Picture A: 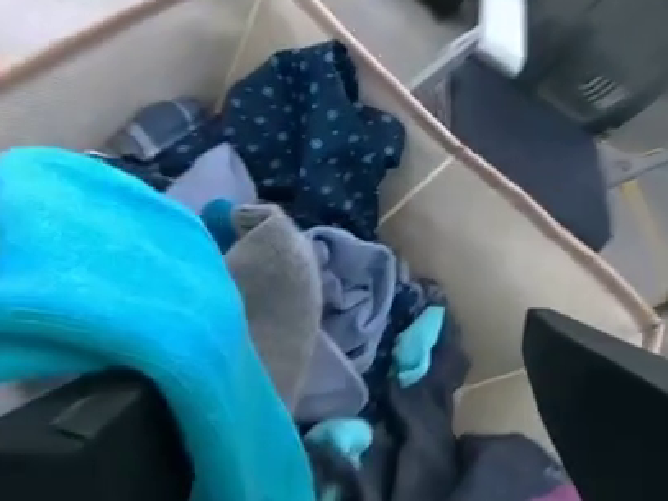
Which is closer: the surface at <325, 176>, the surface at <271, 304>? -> The surface at <271, 304>
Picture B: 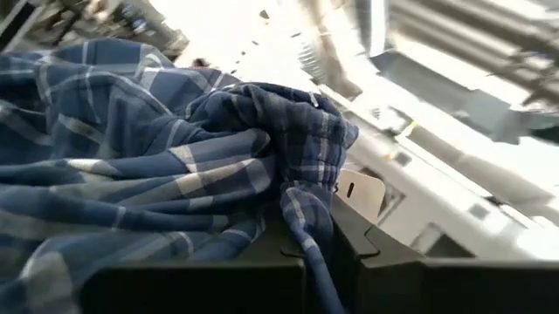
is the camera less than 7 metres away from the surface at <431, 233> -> Yes
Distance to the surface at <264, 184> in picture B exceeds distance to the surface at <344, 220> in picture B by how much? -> Around 0.020 metres
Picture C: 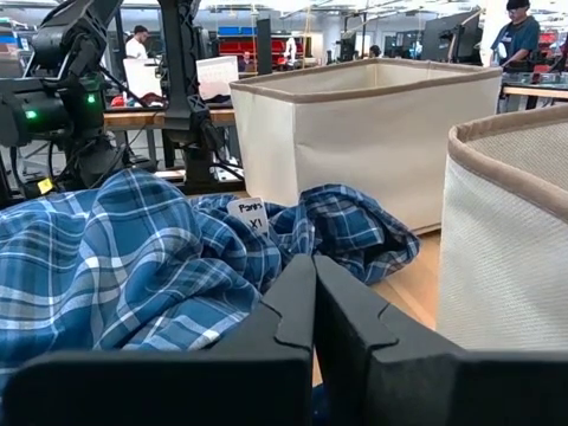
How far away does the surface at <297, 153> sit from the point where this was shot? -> Around 0.452 metres
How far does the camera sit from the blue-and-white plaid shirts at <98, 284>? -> Around 0.192 metres
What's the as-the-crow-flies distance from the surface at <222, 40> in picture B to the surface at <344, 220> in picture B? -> Around 3.878 metres
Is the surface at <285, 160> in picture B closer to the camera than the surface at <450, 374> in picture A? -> Yes
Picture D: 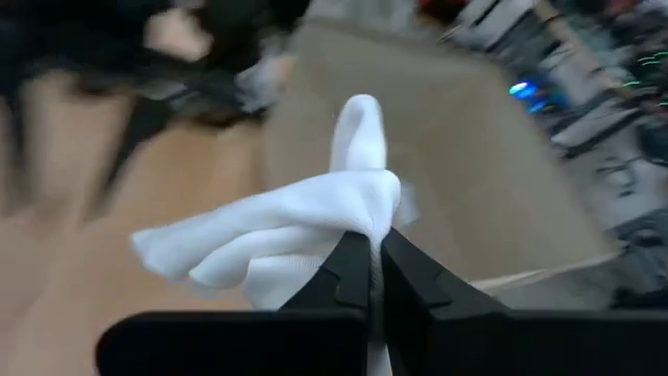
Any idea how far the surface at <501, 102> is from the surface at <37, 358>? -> Around 0.582 metres
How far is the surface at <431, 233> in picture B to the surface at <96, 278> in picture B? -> Around 4.000 metres
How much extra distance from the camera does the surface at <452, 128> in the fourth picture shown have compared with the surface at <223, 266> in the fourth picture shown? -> Around 0.440 metres
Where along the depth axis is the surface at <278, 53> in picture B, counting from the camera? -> Around 3.704 metres
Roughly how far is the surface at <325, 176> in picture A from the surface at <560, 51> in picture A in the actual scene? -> Around 1.355 metres
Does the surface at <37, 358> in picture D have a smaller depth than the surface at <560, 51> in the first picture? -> Yes
